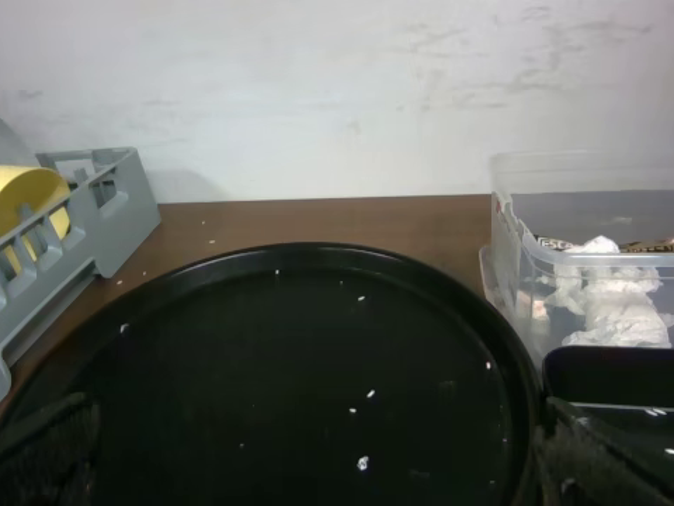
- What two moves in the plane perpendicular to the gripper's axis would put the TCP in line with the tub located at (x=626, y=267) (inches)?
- 6.8 inches right, 1.6 inches down
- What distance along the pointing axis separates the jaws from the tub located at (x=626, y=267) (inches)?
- 6.1 inches
